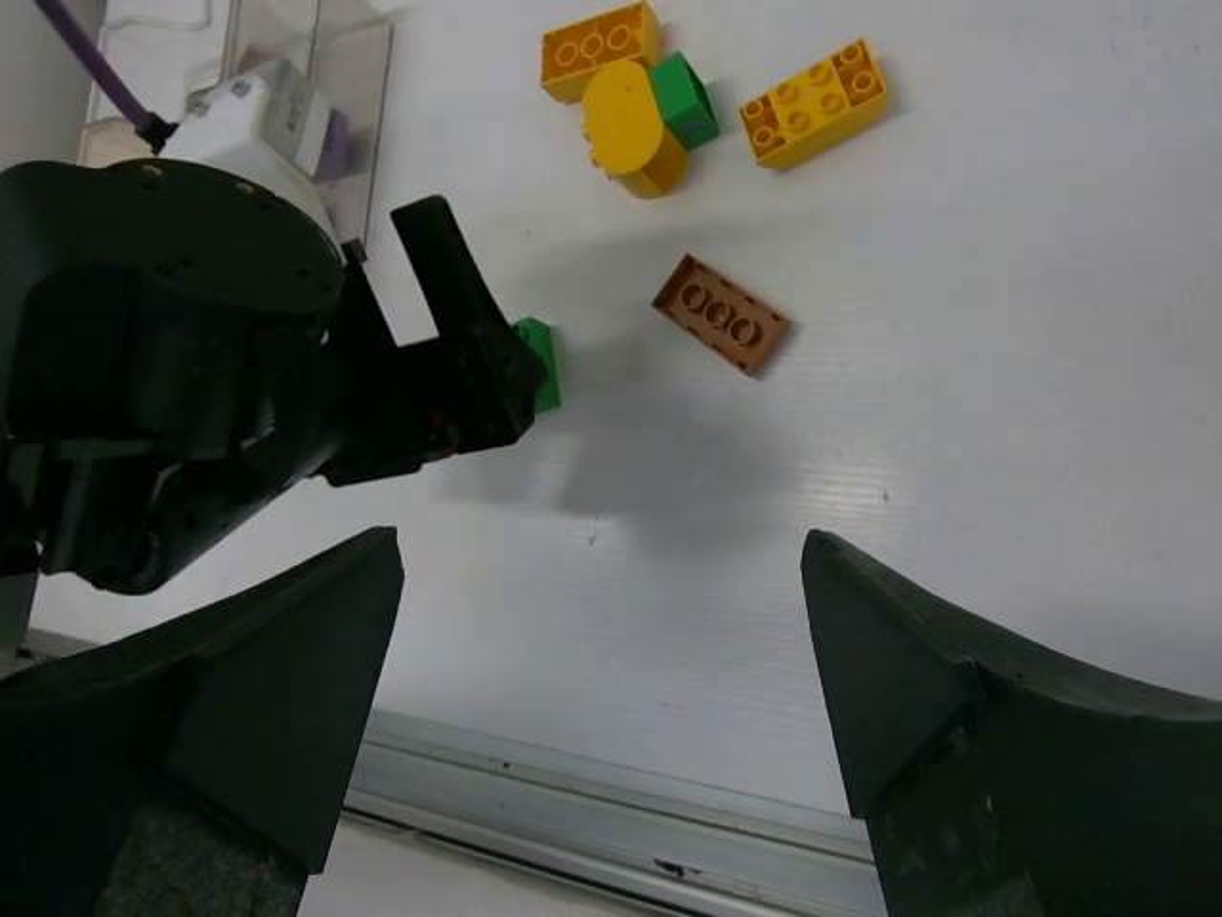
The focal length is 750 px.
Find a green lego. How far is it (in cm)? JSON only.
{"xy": [684, 106], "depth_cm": 35.5}
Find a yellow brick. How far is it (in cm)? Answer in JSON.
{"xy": [833, 100], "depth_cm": 33.4}
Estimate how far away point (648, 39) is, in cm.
38.7
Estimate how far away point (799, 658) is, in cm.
33.2
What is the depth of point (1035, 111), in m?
0.313
